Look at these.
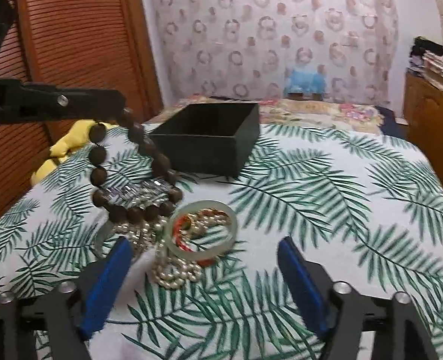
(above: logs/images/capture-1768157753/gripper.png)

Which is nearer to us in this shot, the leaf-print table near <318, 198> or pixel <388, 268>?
Pixel <388, 268>.
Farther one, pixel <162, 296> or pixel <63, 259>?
Pixel <63, 259>.
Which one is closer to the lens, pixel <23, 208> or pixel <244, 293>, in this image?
Pixel <244, 293>.
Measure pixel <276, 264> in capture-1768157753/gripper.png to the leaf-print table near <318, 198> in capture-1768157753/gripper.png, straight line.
3.9 inches.
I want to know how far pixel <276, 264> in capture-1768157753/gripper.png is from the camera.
7.3 inches.
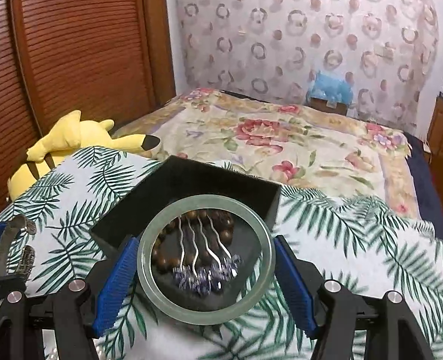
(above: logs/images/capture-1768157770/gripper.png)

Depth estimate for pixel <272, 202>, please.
7.6 inches.
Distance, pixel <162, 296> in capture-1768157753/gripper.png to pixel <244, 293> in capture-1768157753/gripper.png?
2.7 inches.
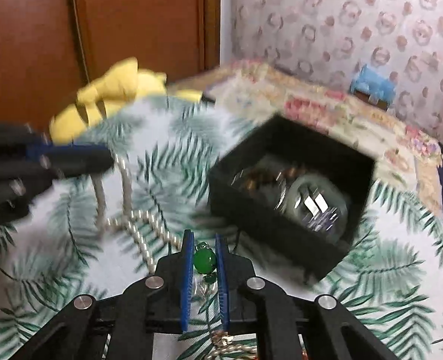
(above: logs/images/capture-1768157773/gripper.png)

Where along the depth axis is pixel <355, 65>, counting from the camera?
59.6 inches.
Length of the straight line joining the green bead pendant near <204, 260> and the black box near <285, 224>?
3.1 inches.
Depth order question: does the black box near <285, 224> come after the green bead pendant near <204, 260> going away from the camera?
Yes.
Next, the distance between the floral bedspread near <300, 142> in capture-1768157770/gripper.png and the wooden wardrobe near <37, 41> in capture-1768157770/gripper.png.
46.7 inches.
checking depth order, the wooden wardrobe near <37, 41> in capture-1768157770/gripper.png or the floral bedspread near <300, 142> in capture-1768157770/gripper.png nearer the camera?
The wooden wardrobe.
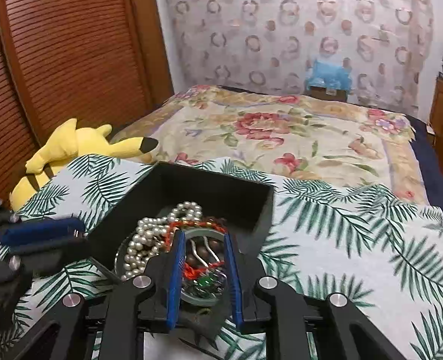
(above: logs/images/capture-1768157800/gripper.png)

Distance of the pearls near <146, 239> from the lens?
7.7 inches.
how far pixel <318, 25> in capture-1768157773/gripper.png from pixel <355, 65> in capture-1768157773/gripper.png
17.9 inches.
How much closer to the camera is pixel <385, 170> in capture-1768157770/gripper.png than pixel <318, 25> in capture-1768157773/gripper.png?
27.0 inches.
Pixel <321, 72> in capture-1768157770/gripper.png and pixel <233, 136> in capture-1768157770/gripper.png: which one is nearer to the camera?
Pixel <233, 136> in capture-1768157770/gripper.png.
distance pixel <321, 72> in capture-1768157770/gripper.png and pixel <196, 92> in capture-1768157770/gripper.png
42.6 inches.
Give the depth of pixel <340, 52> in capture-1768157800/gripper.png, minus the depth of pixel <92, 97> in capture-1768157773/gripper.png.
35.7 inches.
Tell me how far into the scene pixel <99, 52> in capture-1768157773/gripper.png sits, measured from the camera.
28.6 inches.
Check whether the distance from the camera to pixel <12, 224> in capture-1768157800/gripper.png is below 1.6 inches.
No.
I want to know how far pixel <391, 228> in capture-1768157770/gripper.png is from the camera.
8.8 inches.
